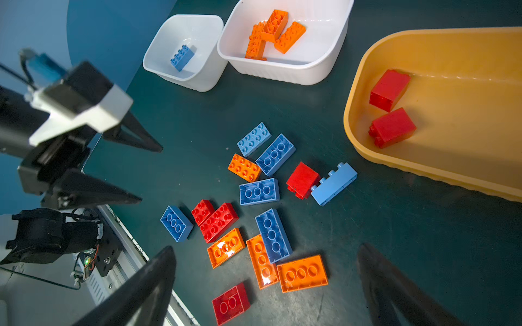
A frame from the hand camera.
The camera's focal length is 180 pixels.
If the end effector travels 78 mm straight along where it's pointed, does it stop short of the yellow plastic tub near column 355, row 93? Yep.
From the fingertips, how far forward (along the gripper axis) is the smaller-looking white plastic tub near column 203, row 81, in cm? 37.5 cm.
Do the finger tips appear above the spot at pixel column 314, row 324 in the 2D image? Yep.
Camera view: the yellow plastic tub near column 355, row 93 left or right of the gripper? Right.
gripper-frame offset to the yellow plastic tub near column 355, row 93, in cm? 12.7 cm right, then 4.9 cm up, then 19.5 cm forward.
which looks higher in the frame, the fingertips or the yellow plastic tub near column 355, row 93 The yellow plastic tub near column 355, row 93.
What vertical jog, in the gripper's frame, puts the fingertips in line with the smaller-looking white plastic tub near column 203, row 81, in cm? 4.4 cm up.
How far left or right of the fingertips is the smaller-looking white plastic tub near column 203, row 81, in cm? 13.0 cm left.
